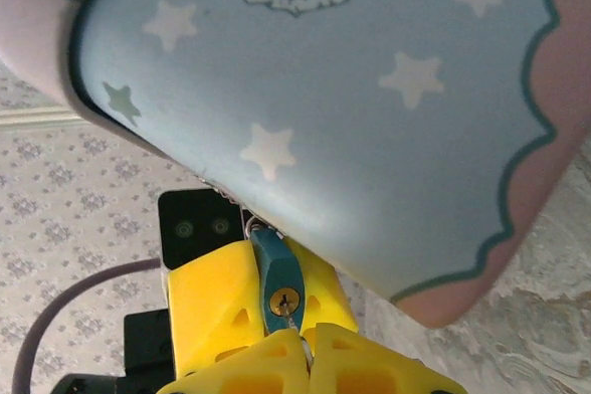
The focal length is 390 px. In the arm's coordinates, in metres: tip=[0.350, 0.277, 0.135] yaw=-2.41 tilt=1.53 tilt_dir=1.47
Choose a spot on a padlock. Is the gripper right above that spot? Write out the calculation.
Padlock: pixel (279, 278)
Spot straight below the gripper: right of the image
Offset right in the image ≈ -0.018 m
Offset up in the image ≈ 0.000 m
Image right, in the arm's axes = (cos(yaw), sin(yaw)) = (cos(-2.41), sin(-2.41)) = (-0.744, -0.668)
Image up, in the arm's axes = (-sin(yaw), cos(yaw)) = (0.668, -0.744)
Move = offset right × image right + offset up × image up = -0.018 × (-0.744, -0.668) + 0.000 × (0.668, -0.744) = (0.013, 0.012) m
Goal = tip + move = (0.350, 0.277) + (0.013, 0.012) = (0.363, 0.289) m
Distance to move = √(0.013² + 0.012²) = 0.018 m
Lined up (within 0.02 m)? 0.018 < 0.02, so yes
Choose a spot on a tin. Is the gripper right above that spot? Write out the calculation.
Tin: pixel (383, 110)
Spot straight below the gripper: right of the image
Offset right in the image ≈ -0.023 m
Offset up in the image ≈ 0.062 m
Image right, in the arm's axes = (cos(yaw), sin(yaw)) = (cos(-2.41), sin(-2.41)) = (-0.744, -0.668)
Image up, in the arm's axes = (-sin(yaw), cos(yaw)) = (0.668, -0.744)
Move = offset right × image right + offset up × image up = -0.023 × (-0.744, -0.668) + 0.062 × (0.668, -0.744) = (0.059, -0.031) m
Goal = tip + move = (0.350, 0.277) + (0.059, -0.031) = (0.409, 0.246) m
Distance to move = √(0.059² + (-0.031)²) = 0.067 m
Lined up (within 0.02 m)? 0.067 ≥ 0.02, so no
